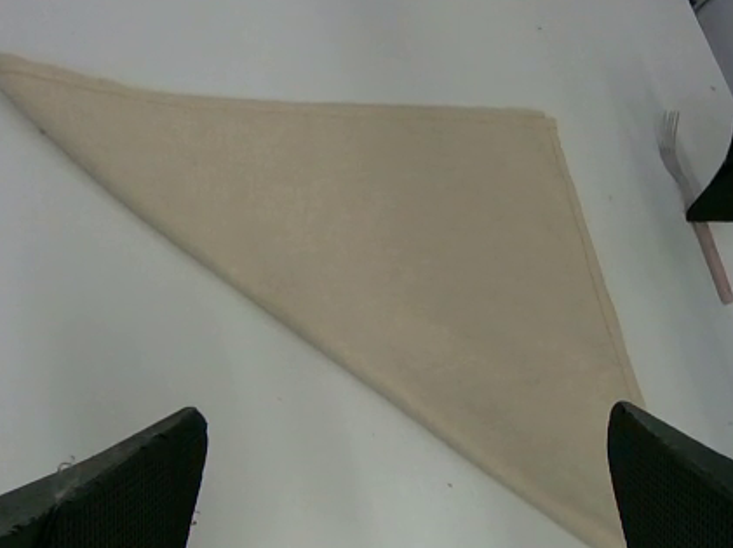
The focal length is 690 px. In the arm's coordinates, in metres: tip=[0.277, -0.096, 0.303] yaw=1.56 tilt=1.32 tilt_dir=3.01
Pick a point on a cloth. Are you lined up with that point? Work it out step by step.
Cloth: pixel (415, 239)
Where the gripper would land if lowered straight down: (184, 543)
Offset right in the picture ~ 0.146 m
Offset up in the picture ~ 0.238 m
Picture right, in the arm's axes = (cos(yaw), sin(yaw)) = (cos(1.56), sin(1.56)) = (0.011, 1.000)
Picture up, in the arm's axes = (-sin(yaw), cos(yaw)) = (-1.000, 0.011)
Move = offset right * picture right + offset up * picture up = 0.146 * (0.011, 1.000) + 0.238 * (-1.000, 0.011) = (-0.236, 0.149) m
Target = tip + move = (0.277, -0.096) + (-0.236, 0.149) = (0.041, 0.053) m
Distance to move = sqrt((-0.236)**2 + 0.149**2) = 0.279 m
Lined up (within 0.02 m)? 0.279 >= 0.02, so no
